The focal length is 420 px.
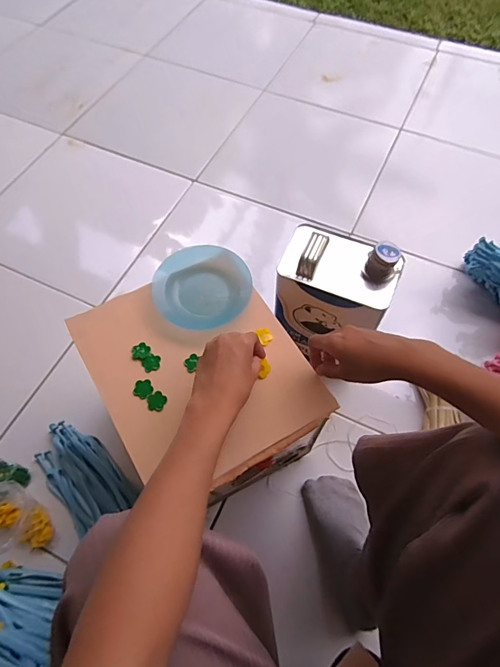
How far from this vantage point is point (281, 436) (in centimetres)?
47.4

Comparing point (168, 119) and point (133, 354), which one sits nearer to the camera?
point (133, 354)

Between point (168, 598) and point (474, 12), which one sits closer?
point (168, 598)

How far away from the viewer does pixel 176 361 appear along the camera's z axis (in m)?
0.520

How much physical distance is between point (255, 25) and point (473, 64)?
2.150 feet

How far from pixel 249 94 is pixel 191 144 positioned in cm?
20.7

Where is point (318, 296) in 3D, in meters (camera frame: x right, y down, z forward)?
(0.096, -0.051, 0.587)

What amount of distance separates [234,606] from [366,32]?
4.882 ft

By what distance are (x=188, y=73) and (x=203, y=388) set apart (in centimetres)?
101.8

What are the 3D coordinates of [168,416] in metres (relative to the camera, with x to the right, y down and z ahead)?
(-0.096, 0.098, 0.491)

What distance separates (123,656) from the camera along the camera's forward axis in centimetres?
23.1

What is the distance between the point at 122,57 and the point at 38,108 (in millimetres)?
285

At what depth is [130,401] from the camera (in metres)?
0.496

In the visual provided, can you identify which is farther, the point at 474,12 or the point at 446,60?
the point at 474,12

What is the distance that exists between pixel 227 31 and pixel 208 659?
155.5 cm

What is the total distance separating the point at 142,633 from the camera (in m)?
0.242

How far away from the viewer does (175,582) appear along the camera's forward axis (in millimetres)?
272

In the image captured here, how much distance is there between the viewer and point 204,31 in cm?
130.0

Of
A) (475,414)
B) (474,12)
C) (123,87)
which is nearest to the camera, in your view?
(475,414)

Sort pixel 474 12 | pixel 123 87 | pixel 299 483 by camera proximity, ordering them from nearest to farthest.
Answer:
pixel 299 483
pixel 123 87
pixel 474 12

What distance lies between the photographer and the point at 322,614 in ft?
1.966

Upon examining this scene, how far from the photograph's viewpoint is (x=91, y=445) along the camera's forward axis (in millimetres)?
687

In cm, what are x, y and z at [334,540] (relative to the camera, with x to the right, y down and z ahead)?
(12.5, 30.4, 61.3)
